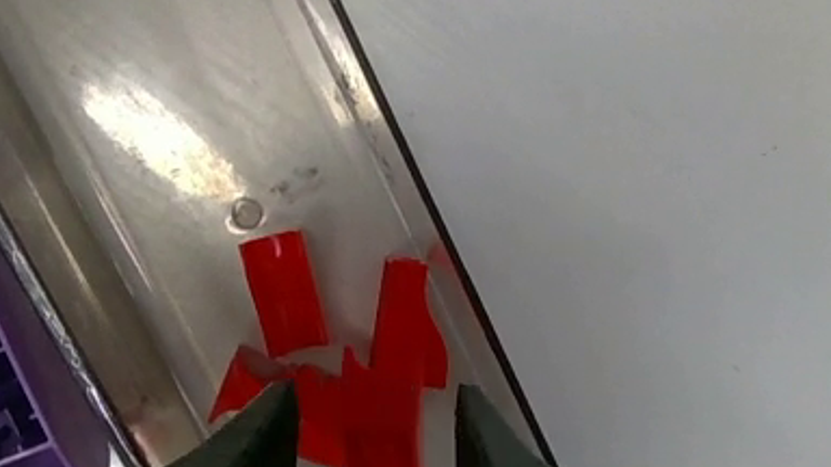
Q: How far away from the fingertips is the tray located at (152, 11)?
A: About 12.5 cm.
